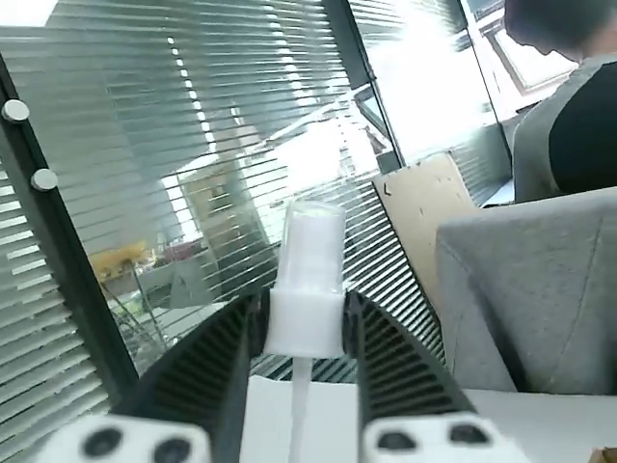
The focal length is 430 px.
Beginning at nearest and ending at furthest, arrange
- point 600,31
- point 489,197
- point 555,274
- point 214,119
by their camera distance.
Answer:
point 555,274 < point 600,31 < point 214,119 < point 489,197

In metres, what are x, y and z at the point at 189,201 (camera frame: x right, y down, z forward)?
(-0.258, -0.062, 0.882)

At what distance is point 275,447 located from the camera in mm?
549

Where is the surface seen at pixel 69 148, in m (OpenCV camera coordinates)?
(-0.420, -0.142, 0.742)

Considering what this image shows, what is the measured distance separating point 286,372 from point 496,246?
1.907 feet

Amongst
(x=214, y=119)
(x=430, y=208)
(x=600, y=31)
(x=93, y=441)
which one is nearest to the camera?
(x=93, y=441)

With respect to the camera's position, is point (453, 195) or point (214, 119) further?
point (453, 195)

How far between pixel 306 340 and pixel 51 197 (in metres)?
0.713

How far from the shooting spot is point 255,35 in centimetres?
113.6

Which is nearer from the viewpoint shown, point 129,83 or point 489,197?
point 129,83

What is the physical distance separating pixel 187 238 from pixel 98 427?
818mm

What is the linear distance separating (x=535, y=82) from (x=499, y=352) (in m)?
2.067

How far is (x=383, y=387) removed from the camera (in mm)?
89

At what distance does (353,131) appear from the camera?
1.344 meters

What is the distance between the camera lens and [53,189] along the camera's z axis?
70.0 cm

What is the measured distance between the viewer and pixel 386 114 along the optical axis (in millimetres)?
1492

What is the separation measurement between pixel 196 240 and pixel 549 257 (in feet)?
2.125

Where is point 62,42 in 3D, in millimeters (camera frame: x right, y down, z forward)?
(-453, -336, 773)

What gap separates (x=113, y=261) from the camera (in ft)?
2.476

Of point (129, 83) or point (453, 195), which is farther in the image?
point (453, 195)

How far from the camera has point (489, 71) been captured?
88.11 inches

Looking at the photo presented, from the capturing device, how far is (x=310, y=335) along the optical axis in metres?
0.130

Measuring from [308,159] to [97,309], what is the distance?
2.128 feet
